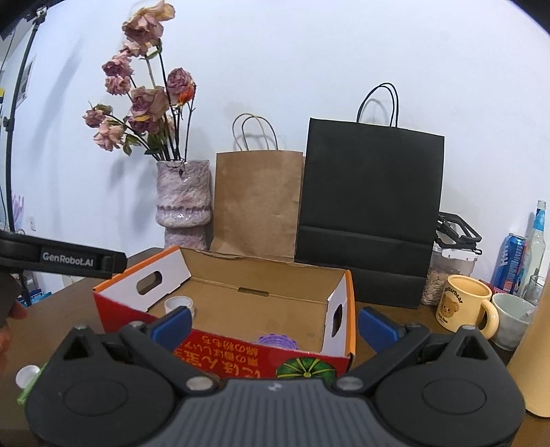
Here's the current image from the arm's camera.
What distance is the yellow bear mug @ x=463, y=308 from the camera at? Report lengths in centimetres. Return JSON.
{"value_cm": 33.3}

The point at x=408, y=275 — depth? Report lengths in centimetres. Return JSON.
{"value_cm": 42.5}

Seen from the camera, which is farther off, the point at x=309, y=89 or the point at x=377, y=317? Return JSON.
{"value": "point at x=309, y=89"}

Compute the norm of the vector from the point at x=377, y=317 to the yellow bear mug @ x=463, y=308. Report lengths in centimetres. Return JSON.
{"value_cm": 34.8}

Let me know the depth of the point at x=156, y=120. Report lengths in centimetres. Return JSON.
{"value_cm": 41.5}

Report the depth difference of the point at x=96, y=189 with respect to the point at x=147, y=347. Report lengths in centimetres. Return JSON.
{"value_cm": 67.6}

